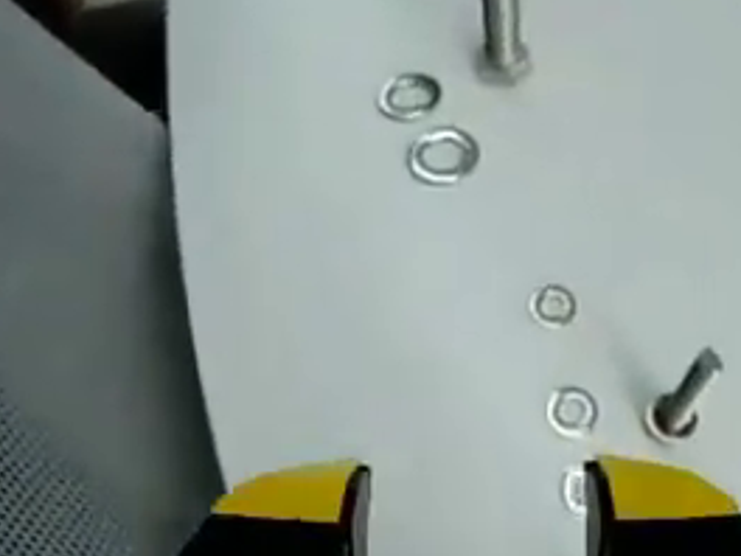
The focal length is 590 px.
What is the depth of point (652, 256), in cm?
24.7
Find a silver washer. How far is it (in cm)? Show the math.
Position in the image: (447, 153)
Edges: (408, 155), (478, 155)
Apparent span = 478 - 408 = 70 px
True span: about 3.5 cm
Distance = focal length * true span / apparent span = 590 * 3.5 / 70 = 29.5 cm
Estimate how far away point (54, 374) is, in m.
0.188
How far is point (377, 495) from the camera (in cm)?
19.5
